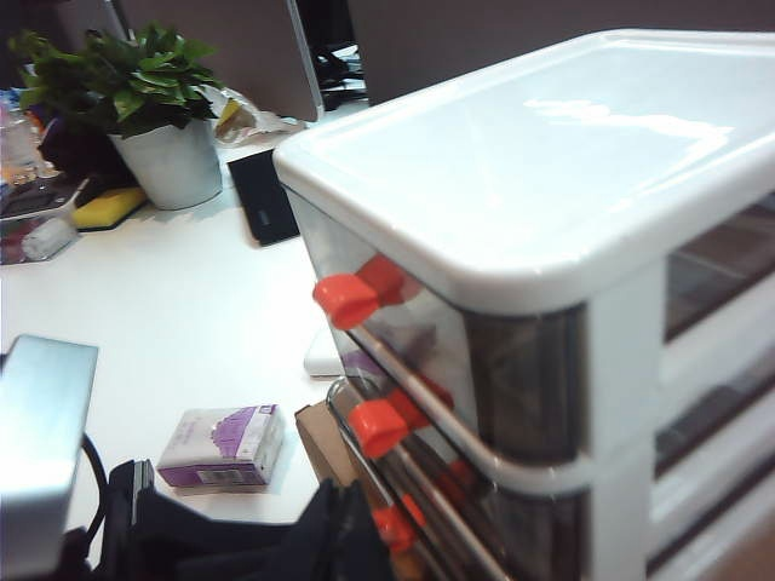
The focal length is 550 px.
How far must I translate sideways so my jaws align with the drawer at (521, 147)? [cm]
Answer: I'd say 4.0 cm right.
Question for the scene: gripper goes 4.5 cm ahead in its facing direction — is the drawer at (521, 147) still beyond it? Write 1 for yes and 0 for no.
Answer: 1
